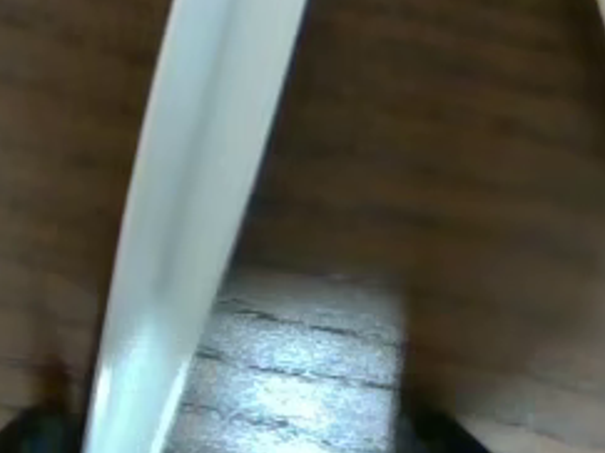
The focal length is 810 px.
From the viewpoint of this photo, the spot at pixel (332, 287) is 8.9 cm away.
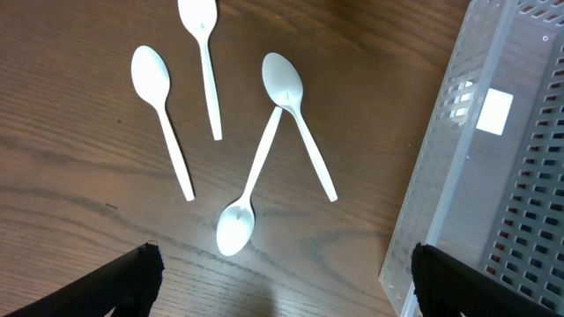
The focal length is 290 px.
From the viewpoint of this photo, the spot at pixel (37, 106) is 29.5 cm away.
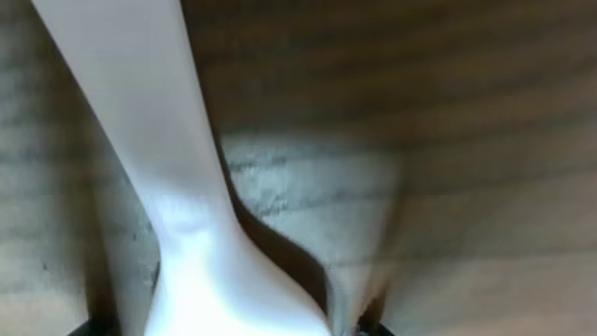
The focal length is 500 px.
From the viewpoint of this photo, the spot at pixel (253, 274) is 8.0 cm away.
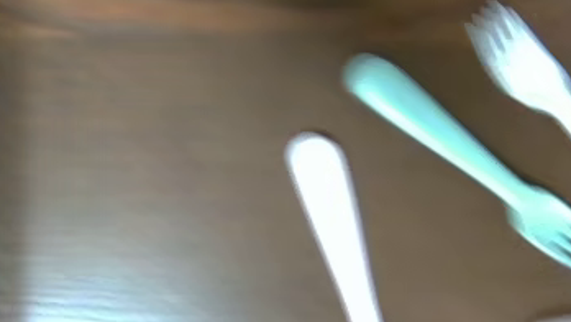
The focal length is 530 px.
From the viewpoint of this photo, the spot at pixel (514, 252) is 28.4 cm away.
